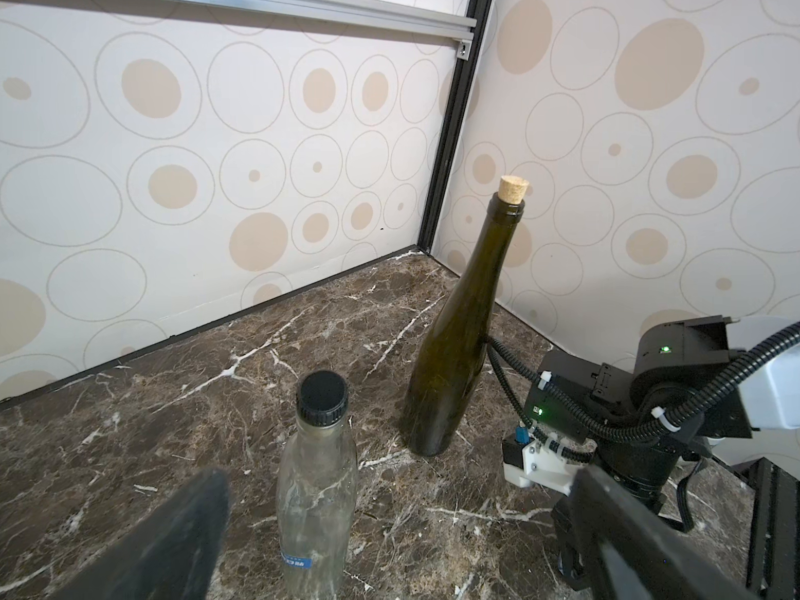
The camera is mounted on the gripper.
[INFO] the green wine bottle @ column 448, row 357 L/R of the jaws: right
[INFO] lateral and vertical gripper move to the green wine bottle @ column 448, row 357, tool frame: right 0.053 m; down 0.133 m
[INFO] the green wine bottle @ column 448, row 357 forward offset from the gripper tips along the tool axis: 0.229 m
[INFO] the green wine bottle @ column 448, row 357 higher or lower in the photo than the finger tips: higher
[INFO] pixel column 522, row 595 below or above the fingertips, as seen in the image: below
